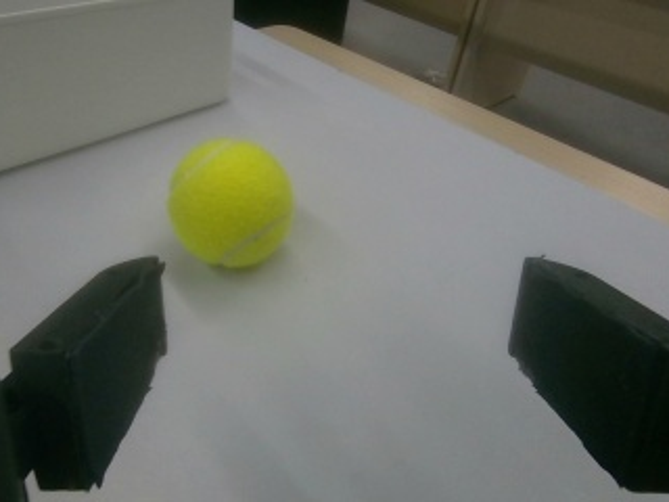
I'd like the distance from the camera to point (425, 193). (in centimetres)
Depth: 33 centimetres.
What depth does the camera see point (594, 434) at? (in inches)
That's 3 inches.
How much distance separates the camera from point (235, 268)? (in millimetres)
It's 252 millimetres away.
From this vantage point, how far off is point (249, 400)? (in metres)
The camera is 0.20 metres from point (249, 400).
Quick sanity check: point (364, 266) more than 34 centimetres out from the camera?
no
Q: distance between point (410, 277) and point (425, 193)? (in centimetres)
I get 8 centimetres.
